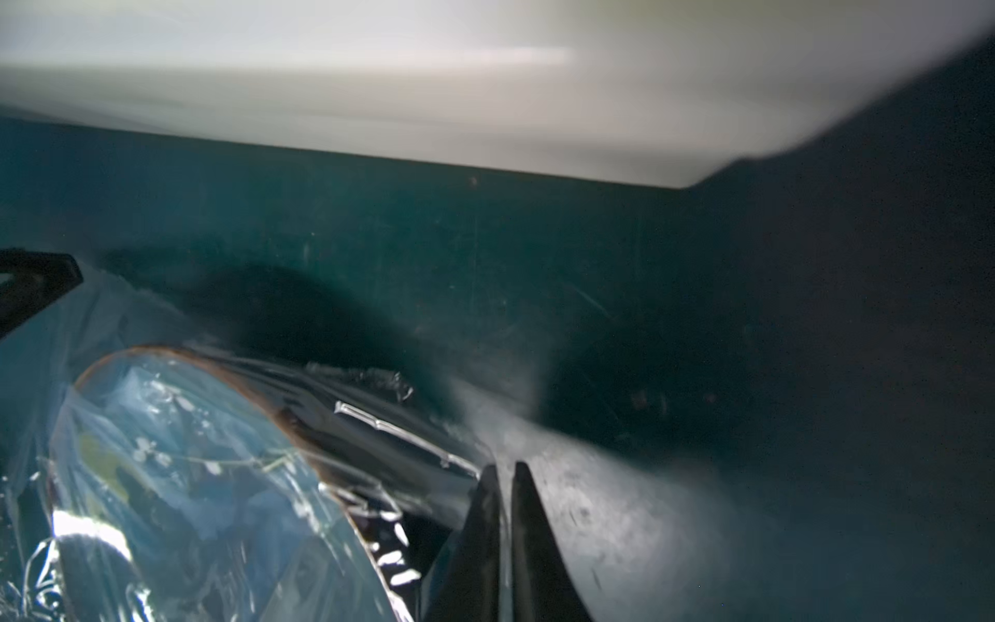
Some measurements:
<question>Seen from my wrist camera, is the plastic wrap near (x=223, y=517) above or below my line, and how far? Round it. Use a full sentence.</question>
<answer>Seen from the wrist camera, the plastic wrap near (x=223, y=517) sits off the gripper axis vertically, at 2cm down.</answer>
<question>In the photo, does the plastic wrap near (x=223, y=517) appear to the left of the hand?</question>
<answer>Yep</answer>
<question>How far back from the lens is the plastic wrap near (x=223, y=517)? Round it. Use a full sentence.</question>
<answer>The picture puts the plastic wrap near (x=223, y=517) at a depth of 11cm.</answer>
